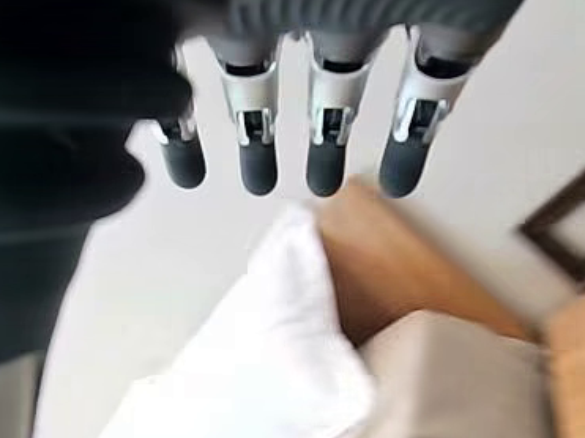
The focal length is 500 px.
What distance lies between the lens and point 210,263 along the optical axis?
870 millimetres

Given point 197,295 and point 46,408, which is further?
point 46,408

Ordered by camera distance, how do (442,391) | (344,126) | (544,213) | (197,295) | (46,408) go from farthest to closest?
(46,408), (197,295), (544,213), (442,391), (344,126)

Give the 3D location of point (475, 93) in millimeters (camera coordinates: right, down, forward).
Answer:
(228, -155, 674)

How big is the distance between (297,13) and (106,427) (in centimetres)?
117.4

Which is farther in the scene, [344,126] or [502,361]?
[502,361]

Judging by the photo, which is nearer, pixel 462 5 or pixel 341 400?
pixel 462 5

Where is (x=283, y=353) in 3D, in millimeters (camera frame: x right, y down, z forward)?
(-12, 179, 646)

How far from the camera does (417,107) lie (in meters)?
0.134

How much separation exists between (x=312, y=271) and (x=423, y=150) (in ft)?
1.945

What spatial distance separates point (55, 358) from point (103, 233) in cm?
36.2

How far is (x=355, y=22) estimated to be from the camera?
3.26 inches

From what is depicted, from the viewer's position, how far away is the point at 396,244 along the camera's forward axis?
29.24 inches

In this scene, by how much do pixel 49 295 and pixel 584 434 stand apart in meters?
0.575

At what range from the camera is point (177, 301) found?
3.002 feet

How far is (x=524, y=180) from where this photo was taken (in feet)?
2.255

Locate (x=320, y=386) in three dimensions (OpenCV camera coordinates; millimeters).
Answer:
(35, 207, 598)

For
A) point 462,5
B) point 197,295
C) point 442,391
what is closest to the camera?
point 462,5

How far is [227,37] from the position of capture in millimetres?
88

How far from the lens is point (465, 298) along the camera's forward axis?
733 millimetres

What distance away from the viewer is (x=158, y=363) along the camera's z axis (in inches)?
38.37

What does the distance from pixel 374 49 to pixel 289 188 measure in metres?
0.658
